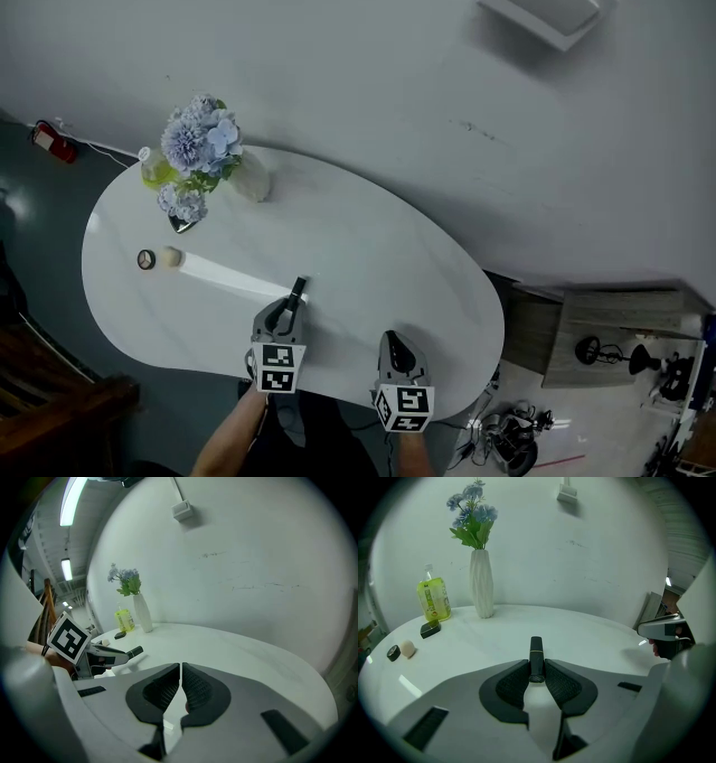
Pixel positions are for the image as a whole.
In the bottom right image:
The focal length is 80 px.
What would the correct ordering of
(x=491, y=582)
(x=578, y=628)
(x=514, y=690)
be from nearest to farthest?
(x=514, y=690) → (x=491, y=582) → (x=578, y=628)

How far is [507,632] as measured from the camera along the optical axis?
0.705 ft

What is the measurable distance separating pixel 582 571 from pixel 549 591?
198mm

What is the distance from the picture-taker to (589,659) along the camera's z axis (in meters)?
0.156

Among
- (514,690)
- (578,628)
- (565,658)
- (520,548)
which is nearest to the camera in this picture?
(514,690)

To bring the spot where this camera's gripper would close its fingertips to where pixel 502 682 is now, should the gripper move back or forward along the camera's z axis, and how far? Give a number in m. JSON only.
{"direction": "back", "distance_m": 0.059}

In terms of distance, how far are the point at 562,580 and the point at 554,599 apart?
0.321 ft

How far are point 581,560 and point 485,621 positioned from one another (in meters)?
0.486

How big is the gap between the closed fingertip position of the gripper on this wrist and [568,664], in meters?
0.042

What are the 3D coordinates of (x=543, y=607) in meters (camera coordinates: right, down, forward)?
(0.036, -0.052, 0.397)

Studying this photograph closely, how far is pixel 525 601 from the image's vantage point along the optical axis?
40.0 centimetres

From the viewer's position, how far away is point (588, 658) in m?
0.159

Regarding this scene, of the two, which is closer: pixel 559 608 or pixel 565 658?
pixel 565 658

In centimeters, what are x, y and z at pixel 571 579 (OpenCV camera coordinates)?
(17.2, -18.9, 37.1)

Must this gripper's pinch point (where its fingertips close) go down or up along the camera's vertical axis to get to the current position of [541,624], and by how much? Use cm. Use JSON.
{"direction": "up", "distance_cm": 3.3}

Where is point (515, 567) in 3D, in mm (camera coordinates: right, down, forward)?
(-87, -218, 326)

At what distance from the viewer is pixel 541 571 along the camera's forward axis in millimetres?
345

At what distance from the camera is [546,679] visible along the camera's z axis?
0.093 m

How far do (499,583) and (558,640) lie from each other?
34.1cm

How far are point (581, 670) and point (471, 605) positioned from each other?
49.6 cm

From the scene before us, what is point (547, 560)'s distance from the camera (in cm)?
32.5

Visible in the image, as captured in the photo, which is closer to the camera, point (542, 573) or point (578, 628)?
point (578, 628)

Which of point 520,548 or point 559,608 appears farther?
point 559,608

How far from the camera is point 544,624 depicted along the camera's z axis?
26.7cm

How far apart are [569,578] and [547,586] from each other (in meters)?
0.113

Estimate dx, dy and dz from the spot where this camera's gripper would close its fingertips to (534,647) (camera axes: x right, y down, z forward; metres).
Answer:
(-0.010, -0.008, 0.018)

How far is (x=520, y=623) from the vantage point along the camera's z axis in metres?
0.260
